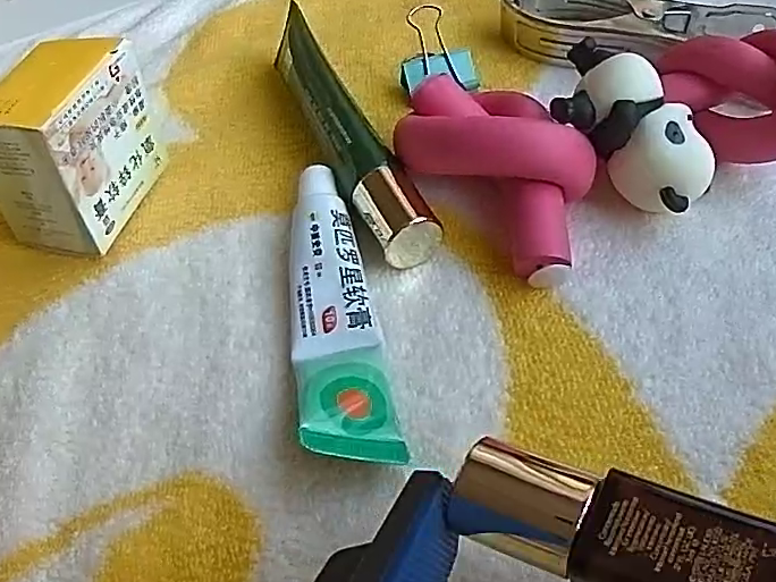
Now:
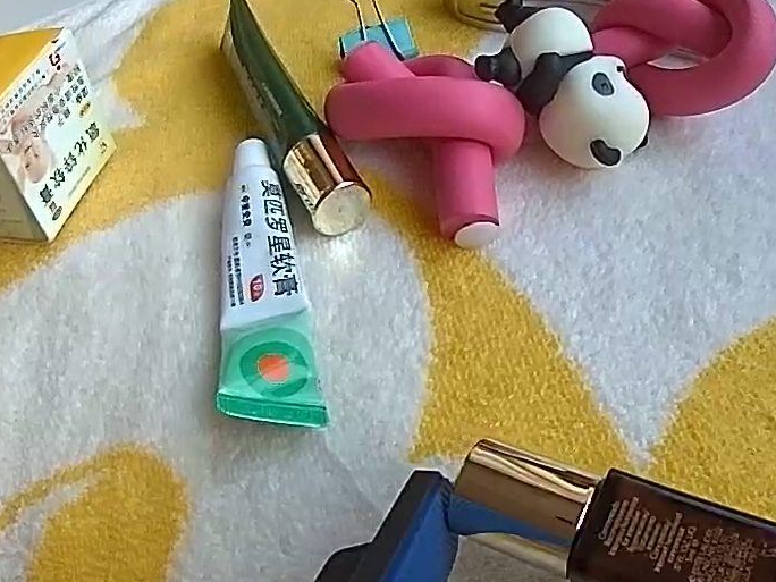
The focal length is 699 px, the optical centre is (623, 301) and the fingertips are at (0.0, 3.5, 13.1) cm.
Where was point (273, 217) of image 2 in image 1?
[344, 248]
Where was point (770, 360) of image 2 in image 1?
out of view
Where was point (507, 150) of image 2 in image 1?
[578, 192]
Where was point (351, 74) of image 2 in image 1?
[421, 106]
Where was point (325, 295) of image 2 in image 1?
[397, 329]
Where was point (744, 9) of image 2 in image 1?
out of view
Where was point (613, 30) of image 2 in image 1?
[677, 75]
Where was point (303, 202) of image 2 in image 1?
[373, 233]
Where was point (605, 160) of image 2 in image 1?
[673, 207]
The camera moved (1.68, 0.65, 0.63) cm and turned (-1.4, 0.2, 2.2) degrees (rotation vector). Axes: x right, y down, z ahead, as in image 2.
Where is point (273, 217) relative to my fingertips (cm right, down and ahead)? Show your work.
Match in image 1: (344, 248)
Lens distortion: too large to triangulate
Depth ≈ 16.4 cm
Right of the camera ≈ -9.1 cm
Down from the camera ≈ -2.2 cm
From the fingertips = (right, down, depth) − fingertips = (-9.1, -2.2, 16.4) − (0.0, 3.5, 13.1) = (-9.1, -5.7, 3.3) cm
Between the fingers? no
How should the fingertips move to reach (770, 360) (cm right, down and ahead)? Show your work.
Match in image 1: out of view, so can't triangulate
Depth ≈ 16.3 cm
Right of the camera = (x − centre x) × depth ÷ focal length = (770 − 623) × 16.3 ÷ 699 = 3.4 cm
Down from the camera = (y − centre y) × depth ÷ focal length = (360 − 301) × 16.3 ÷ 699 = 1.4 cm
From the fingertips = (right, down, depth) − fingertips = (3.4, 1.4, 16.3) − (0.0, 3.5, 13.1) = (3.4, -2.1, 3.2) cm
Between the fingers? no
